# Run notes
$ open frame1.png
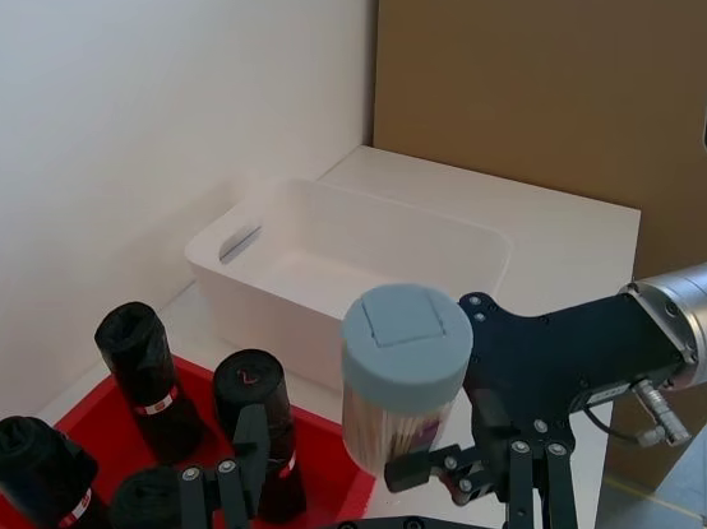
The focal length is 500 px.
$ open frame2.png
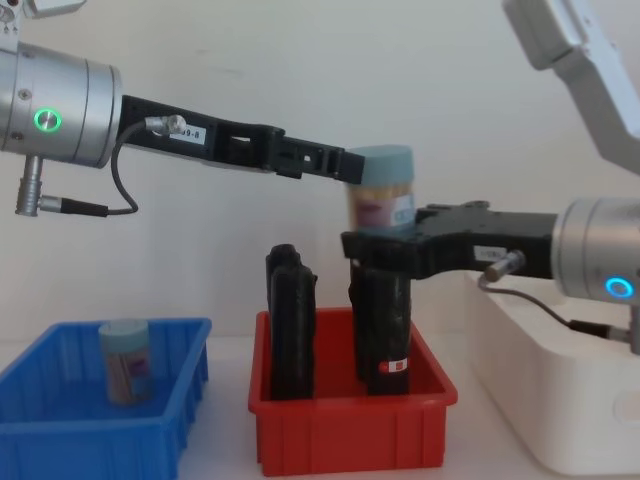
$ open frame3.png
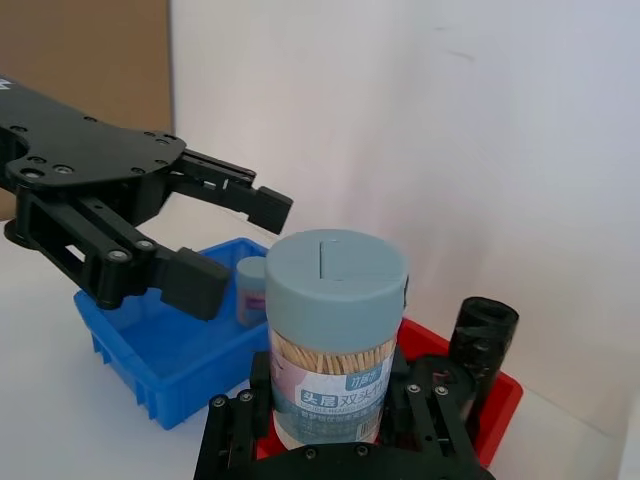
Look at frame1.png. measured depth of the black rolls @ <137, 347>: 0.346 m
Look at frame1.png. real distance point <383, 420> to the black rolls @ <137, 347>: 0.224 m
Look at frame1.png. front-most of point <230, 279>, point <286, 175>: Point <230, 279>
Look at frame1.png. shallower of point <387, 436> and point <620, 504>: Point <387, 436>
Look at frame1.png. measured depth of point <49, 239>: 0.445 m
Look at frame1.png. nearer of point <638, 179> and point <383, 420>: Point <383, 420>
